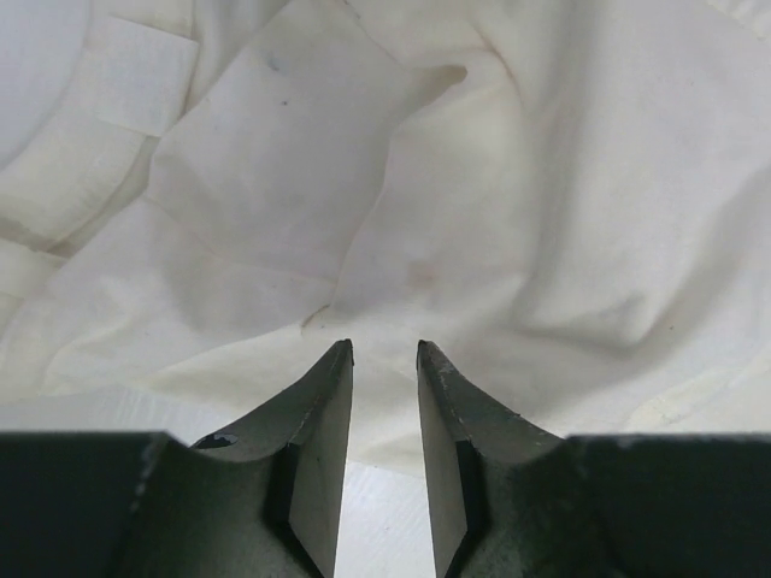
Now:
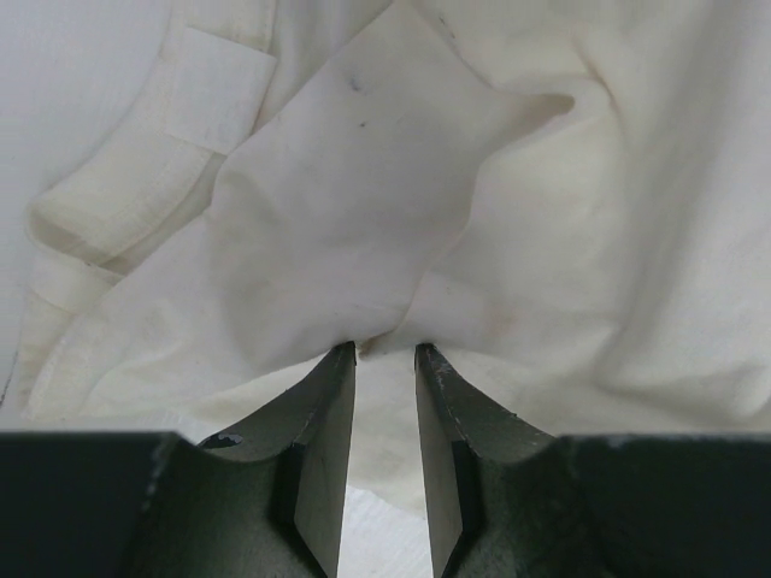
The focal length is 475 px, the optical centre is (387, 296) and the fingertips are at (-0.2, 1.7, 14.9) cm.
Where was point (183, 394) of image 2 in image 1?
[138, 368]
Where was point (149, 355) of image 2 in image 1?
[100, 332]
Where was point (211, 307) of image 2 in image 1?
[156, 283]
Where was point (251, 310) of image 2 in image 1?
[195, 283]
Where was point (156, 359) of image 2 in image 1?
[107, 335]
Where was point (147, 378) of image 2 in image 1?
[100, 354]
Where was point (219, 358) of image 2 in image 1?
[169, 329]
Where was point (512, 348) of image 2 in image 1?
[436, 304]
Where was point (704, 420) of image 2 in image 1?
[602, 350]
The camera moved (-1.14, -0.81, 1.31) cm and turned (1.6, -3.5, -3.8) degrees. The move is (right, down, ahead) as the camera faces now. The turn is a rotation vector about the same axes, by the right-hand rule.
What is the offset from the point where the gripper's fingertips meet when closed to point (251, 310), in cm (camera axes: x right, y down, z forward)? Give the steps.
In image 1: (195, 283)
Lens distortion: small
With the camera's turn undone = (195, 283) rotated by (-1.6, 3.5, 3.8) degrees = (229, 285)
Disparity in y = 285 - 310 = -25 px
Pixels from centre = 285 - 296 = -11 px
Depth = (focal length * move down - pixels from centre * move ahead) / disparity = (475 * (-0.81) - (-11) * 1.31) / (-25) = (-384.75 - (-14.41)) / (-25) = -370.34 / (-25) = 14.8 cm
Right of the camera = (x - centre x) * depth / focal length = (251 - 387) * 14.8 / 475 = -4.2 cm
Down from the camera = (y - centre y) * depth / focal length = (310 - 296) * 14.8 / 475 = 0.4 cm
From the fingertips = (right, down, depth) - fingertips = (-4.2, 0.4, 14.8) - (-0.2, 1.7, 14.9) = (-4.0, -1.3, -0.1) cm
Would closing now pinch that exact spot? maybe
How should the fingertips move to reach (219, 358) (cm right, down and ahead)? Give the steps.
In image 1: (169, 329)
Lens distortion: small
With the camera's turn undone = (169, 329) rotated by (-1.6, 3.5, 3.8) degrees = (201, 328)
Disparity in y = 328 - 358 = -30 px
Pixels from centre = 328 - 296 = 32 px
Depth = (focal length * move down - pixels from centre * move ahead) / disparity = (475 * (-0.81) - 32 * 1.31) / (-30) = (-384.75 - 41.92) / (-30) = -426.67 / (-30) = 14.2 cm
Right of the camera = (x - centre x) * depth / focal length = (219 - 387) * 14.2 / 475 = -5.0 cm
Down from the camera = (y - centre y) * depth / focal length = (358 - 296) * 14.2 / 475 = 1.9 cm
From the fingertips = (right, down, depth) - fingertips = (-5.0, 1.9, 14.2) - (-0.2, 1.7, 14.9) = (-4.8, 0.2, -0.7) cm
Would closing now pinch that exact spot? maybe
